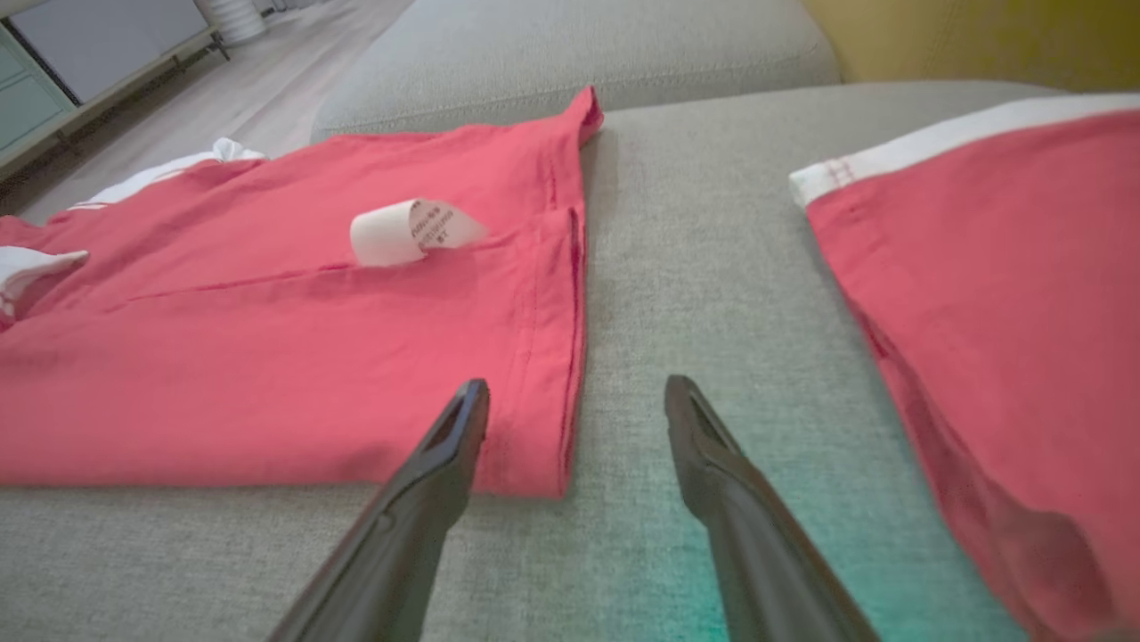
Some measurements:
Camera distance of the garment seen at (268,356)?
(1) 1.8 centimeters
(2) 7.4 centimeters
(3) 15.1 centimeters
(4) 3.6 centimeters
3
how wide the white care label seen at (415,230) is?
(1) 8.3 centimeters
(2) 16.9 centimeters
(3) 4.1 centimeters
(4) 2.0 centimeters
4
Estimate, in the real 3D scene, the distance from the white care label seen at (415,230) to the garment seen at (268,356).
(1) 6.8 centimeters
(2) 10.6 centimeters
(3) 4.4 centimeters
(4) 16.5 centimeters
1
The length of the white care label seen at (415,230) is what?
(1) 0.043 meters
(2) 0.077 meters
1
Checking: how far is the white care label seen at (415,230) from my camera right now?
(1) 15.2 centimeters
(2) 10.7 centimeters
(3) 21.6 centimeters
1
